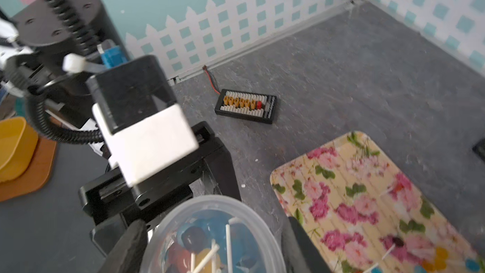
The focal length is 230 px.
Give the horizontal offset in the image from the fingertips to the flowered tray at x=349, y=180. [metres] Best guess: 0.262m right.
distance from camera to the flowered tray at x=349, y=180 in metres? I'd estimate 0.436m.
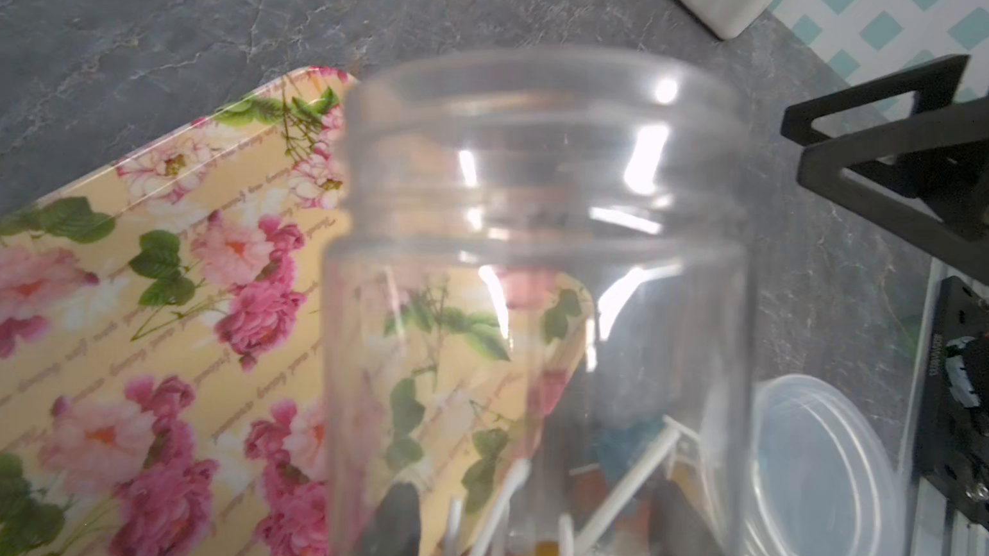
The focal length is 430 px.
Give the horizontal offset in the image from the fingertips to the floral tray at x=73, y=360. [metres] Best guess: 0.174m left.
distance from camera to the floral tray at x=73, y=360 in metres? I'd estimate 0.164m.
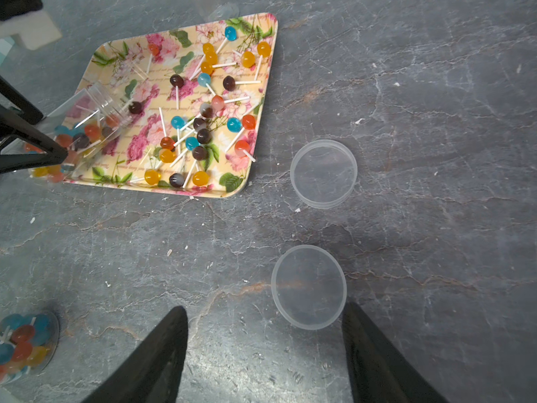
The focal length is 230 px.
Give the horizontal offset in the image from the fingertips to the jar at x=84, y=126. [metres] Best guess: 0.216m left.
distance from camera to the jar at x=84, y=126 in metres? I'd estimate 0.270m.
